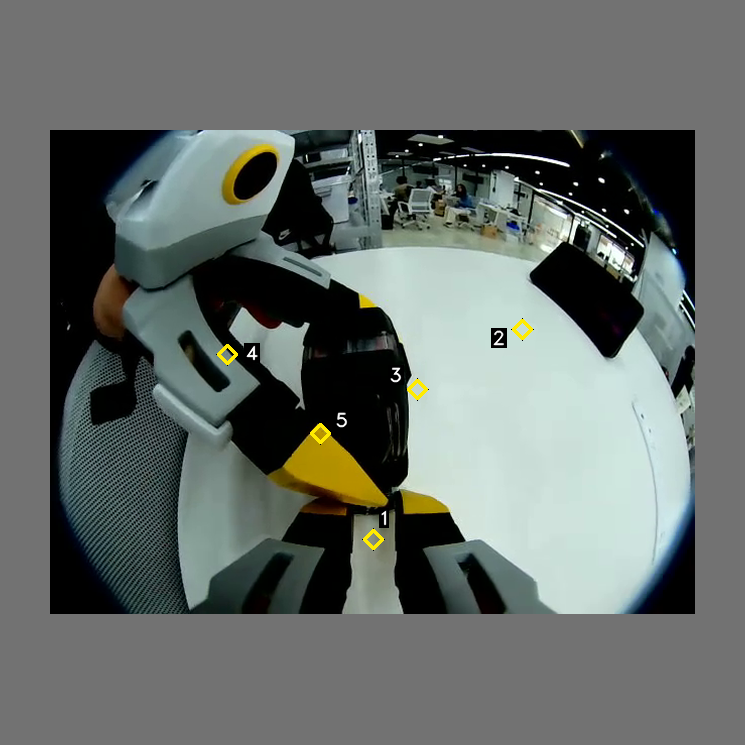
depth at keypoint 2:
208 mm
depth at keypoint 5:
70 mm
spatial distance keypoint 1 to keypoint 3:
122 mm
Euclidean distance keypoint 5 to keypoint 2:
255 mm
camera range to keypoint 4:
62 mm
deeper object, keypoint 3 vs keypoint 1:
Keypoint 3
